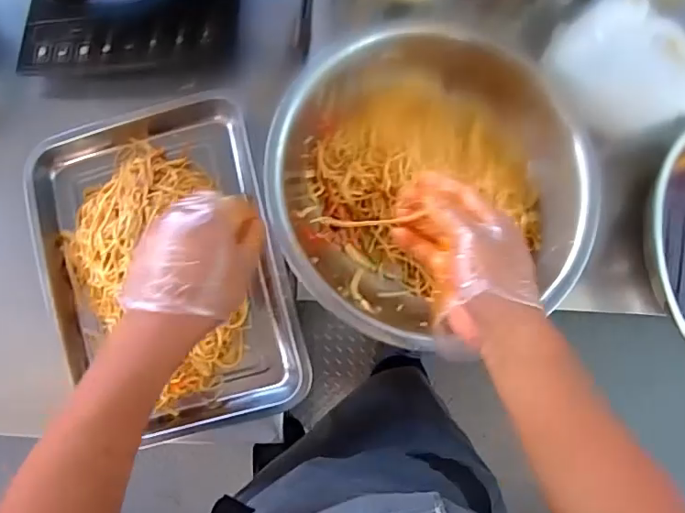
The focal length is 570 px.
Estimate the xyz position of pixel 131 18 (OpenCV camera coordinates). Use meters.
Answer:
(-0.262, -0.303, 0.625)

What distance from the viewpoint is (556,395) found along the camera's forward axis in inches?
14.57

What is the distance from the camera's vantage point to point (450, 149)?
0.636 metres

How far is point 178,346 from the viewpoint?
15.15 inches

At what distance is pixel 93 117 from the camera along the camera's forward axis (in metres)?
0.675

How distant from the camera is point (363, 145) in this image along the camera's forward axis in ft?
2.077

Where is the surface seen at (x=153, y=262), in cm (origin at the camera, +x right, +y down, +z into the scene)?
(-13.9, 0.1, 40.3)

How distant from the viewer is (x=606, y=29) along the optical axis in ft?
1.766

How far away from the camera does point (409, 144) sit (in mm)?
629

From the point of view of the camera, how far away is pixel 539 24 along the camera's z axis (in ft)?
2.400

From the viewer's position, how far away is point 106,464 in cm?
32.8
